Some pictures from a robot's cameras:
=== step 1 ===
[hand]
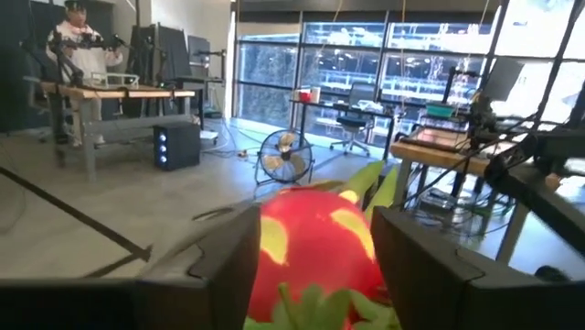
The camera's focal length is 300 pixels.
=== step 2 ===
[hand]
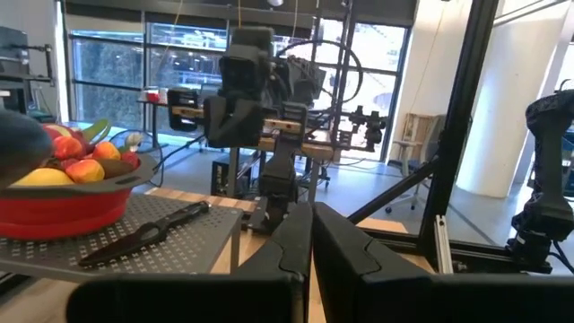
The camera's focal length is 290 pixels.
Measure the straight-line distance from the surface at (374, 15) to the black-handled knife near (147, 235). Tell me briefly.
4.55 m
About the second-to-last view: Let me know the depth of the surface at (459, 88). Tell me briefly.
3.05 m, roughly.
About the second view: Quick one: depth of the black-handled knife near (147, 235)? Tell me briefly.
0.35 m, roughly.
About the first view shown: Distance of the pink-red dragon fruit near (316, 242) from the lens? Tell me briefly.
0.13 m or so.
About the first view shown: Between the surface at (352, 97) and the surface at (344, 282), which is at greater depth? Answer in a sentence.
The surface at (352, 97) is further away.
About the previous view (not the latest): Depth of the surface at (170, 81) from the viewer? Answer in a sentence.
I'd estimate 3.55 m.
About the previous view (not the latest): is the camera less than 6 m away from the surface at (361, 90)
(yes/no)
yes
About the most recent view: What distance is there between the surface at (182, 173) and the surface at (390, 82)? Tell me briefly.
Approximately 3.15 m.
